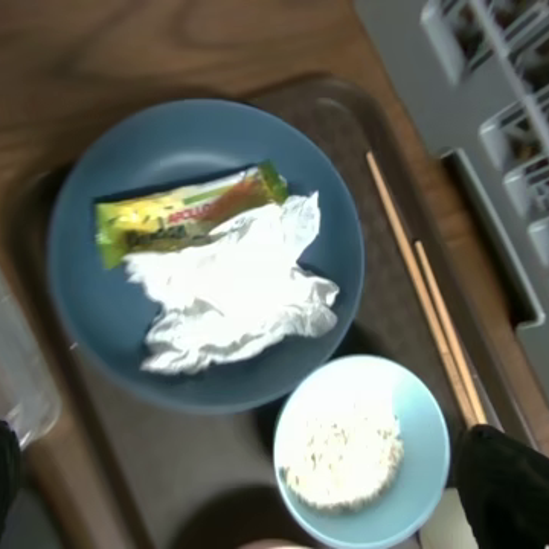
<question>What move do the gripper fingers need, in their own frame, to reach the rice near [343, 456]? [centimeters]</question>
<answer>7.5 cm right, 19.3 cm down and 18.4 cm forward</answer>
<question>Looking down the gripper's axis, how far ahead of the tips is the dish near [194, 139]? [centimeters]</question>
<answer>roughly 28.5 cm</answer>
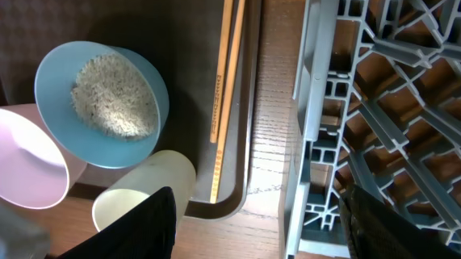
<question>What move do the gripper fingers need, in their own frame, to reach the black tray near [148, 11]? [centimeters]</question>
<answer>10.0 cm left, 5.6 cm up and 18.7 cm forward</answer>
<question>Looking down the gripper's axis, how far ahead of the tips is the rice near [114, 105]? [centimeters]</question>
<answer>roughly 17.0 cm</answer>
